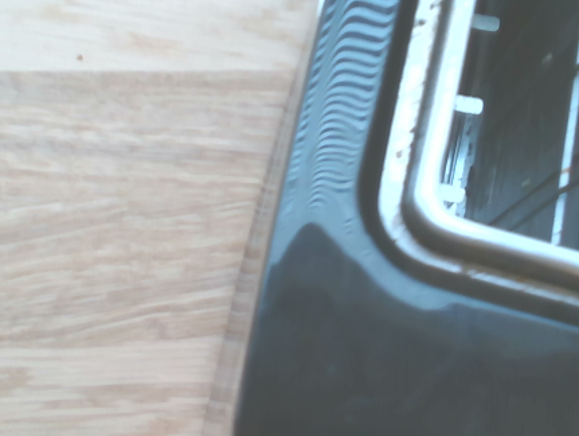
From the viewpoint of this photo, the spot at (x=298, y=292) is 13 cm away.
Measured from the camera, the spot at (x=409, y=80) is 14 cm away.
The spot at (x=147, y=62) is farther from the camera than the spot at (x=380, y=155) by 16 cm.
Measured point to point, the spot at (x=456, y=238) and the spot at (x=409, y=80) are 3 cm apart.
